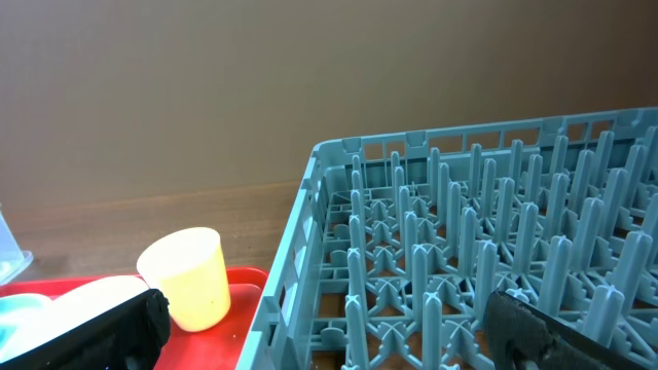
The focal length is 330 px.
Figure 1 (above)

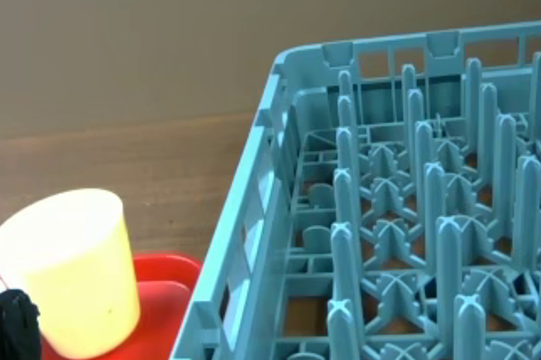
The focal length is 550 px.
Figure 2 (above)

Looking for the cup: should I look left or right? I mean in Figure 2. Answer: Left.
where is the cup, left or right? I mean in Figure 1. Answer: Left.
